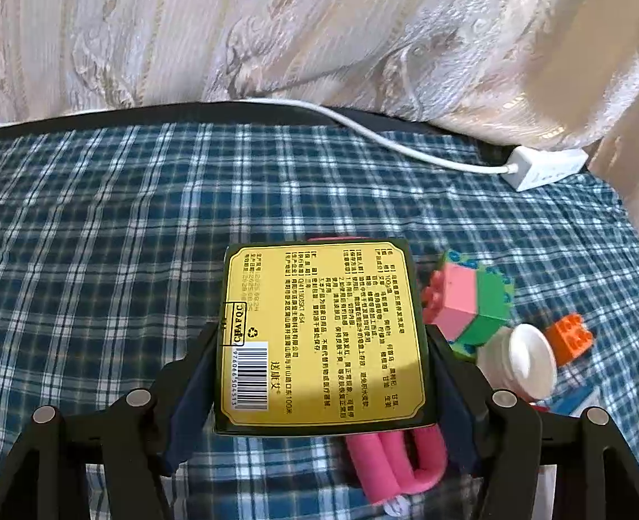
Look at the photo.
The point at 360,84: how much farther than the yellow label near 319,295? 218 millimeters.
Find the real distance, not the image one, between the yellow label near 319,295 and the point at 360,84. 294 millimeters.
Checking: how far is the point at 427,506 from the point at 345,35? 355 millimeters.
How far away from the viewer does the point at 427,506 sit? 141 millimeters.
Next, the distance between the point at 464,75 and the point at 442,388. 301 millimeters.
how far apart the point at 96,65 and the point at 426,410 396 millimeters.
